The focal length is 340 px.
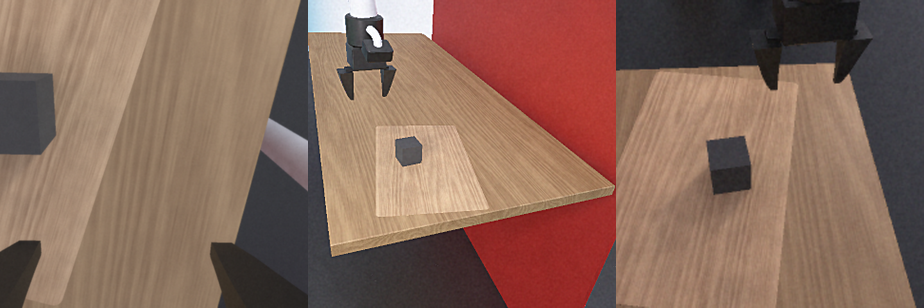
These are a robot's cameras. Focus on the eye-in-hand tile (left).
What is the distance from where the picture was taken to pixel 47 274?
31.9 centimetres

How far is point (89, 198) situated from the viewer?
296mm

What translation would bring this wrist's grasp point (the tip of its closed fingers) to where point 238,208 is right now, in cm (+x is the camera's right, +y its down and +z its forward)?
(8.6, 1.4, 18.4)

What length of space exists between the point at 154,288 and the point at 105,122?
0.559 ft

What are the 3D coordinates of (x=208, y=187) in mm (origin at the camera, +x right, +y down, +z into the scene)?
(48, 29, 300)

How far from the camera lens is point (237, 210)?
0.309 metres

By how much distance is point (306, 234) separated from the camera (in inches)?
56.67

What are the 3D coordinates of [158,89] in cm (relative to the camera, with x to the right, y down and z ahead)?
(0.4, -5.1, 27.0)

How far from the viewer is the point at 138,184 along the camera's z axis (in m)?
0.295

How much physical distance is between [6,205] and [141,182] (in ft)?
0.395

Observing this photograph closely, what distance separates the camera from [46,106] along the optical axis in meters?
0.243

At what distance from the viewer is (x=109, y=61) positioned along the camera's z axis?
0.854 feet

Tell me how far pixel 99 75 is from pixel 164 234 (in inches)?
5.95

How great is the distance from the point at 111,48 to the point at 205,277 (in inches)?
8.92

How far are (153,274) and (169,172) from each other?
0.105 meters

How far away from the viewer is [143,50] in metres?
0.260

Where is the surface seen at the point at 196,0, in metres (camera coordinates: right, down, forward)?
(0.031, -0.112, 0.251)

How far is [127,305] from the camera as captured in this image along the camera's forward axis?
1.103 feet
